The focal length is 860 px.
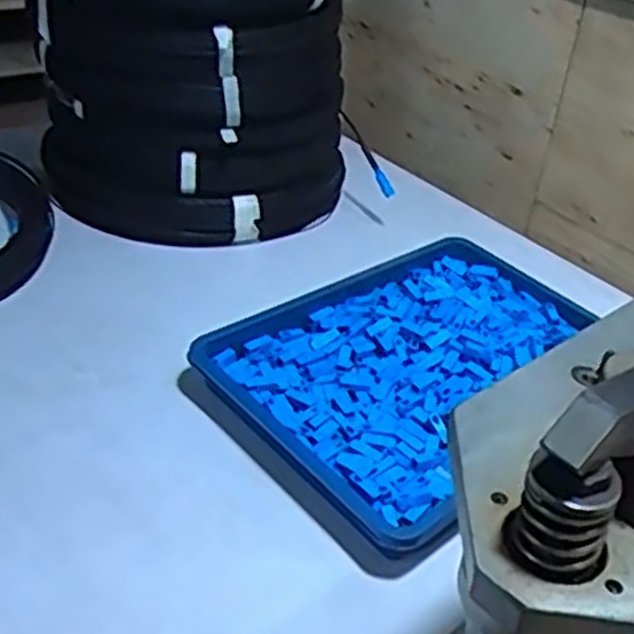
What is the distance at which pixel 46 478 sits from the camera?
0.587 m

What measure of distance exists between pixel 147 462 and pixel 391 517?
0.171m

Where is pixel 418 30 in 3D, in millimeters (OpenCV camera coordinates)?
(125, -354, 1035)

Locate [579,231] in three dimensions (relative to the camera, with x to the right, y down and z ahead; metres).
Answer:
(0.311, -0.101, 0.996)

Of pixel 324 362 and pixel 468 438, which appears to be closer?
pixel 468 438

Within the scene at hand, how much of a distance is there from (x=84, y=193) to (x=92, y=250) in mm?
99

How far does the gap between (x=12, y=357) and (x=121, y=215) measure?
22.1cm

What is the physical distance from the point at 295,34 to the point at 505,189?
0.409 m

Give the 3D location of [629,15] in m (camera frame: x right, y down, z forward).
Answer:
(0.323, -0.311, 0.851)

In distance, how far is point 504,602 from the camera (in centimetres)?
27.7

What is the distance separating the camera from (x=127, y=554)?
54.6 cm

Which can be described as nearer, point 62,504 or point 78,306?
point 62,504

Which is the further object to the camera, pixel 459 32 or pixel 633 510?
pixel 459 32

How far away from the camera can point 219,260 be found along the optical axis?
0.807m

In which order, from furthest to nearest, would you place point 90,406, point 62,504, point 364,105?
point 364,105, point 90,406, point 62,504

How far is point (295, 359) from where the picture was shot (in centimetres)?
68.7

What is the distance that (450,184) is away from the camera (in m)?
1.121

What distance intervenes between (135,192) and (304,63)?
21.1cm

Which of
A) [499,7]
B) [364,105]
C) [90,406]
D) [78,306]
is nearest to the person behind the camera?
[90,406]

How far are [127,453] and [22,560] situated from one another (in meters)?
0.097

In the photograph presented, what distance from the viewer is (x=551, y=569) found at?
0.286 metres

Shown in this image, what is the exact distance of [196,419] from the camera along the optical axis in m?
0.637

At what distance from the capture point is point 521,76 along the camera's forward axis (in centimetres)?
98.4
